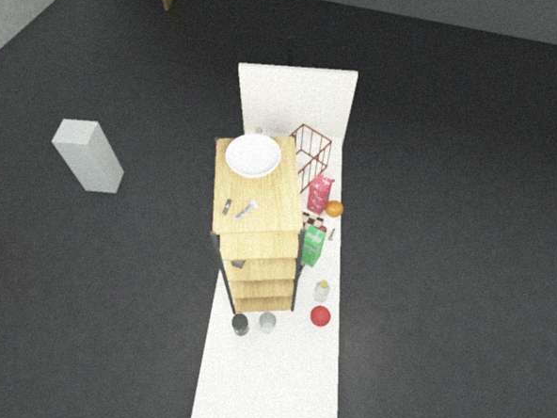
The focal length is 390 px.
> dist the jar located at <240, 324> to the bottle located at <322, 291>?
Around 0.33 meters.
> dist the spot at <277, 307> to the cup located at <267, 322>?
Around 0.07 meters.
> dist the spot at <211, 289> to the bowl located at <253, 155>?
Around 1.48 meters.
> dist the spot at <310, 315> to the spot at <250, 194>?
Around 0.67 meters.
> dist the spot at <324, 320> to the spot at <342, 229>?
Around 1.24 meters.
> Range to the bottle located at <322, 291>?
Around 1.52 meters.
> Need depth of the bowl located at <253, 155> from the camera.
Around 1.15 meters.
